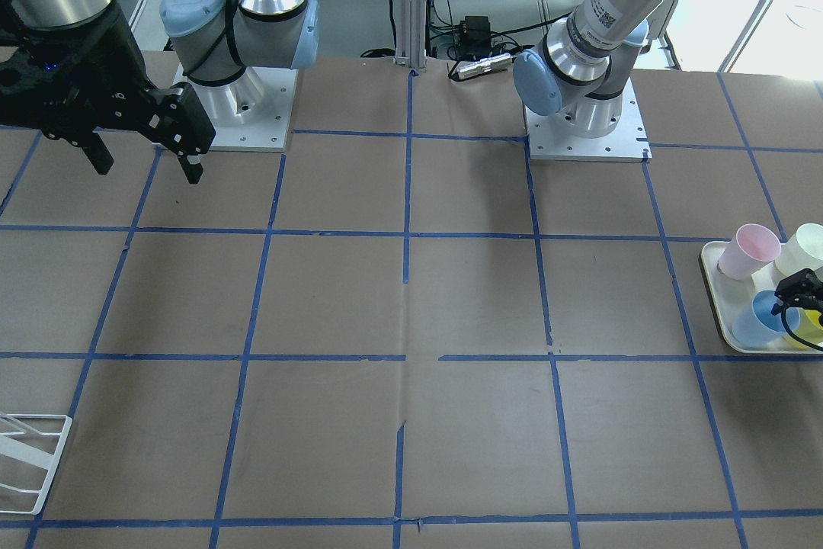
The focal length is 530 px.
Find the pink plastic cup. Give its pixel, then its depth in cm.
(752, 245), 93.7 cm
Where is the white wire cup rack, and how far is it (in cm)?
(24, 453), 69.1 cm
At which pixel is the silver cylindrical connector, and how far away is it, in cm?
(490, 62), 118.1 cm
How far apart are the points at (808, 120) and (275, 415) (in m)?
1.241
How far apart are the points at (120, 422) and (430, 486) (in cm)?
46.6
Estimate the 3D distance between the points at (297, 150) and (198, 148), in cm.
58.5
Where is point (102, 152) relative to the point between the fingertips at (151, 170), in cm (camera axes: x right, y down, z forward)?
-4.2, -1.5, -1.0
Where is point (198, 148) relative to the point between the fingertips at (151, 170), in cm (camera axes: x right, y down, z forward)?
7.1, -1.0, -5.0
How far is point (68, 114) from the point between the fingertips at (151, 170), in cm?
17.1
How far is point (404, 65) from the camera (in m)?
1.178
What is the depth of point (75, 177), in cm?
99.5
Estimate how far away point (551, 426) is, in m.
0.807
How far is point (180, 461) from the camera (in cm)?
75.7
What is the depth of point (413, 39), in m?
1.138
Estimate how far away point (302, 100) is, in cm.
113.0
